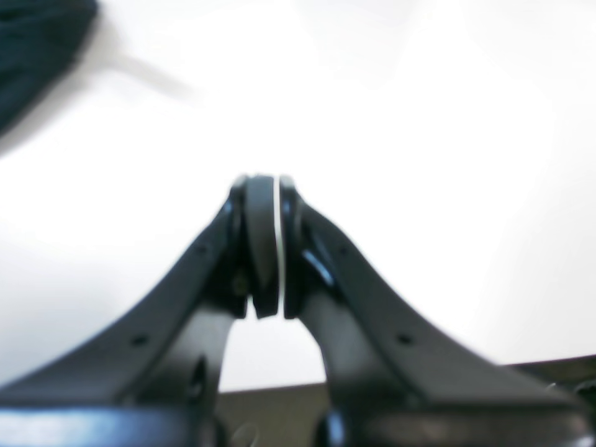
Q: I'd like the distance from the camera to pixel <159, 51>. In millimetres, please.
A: about 288 mm
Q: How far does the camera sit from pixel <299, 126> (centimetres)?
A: about 29.1 cm
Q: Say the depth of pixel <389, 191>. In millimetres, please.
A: about 288 mm
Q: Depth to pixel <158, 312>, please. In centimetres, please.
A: about 6.2 cm
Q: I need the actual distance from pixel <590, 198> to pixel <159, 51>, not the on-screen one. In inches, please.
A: about 16.0 in
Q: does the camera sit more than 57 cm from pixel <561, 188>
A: no
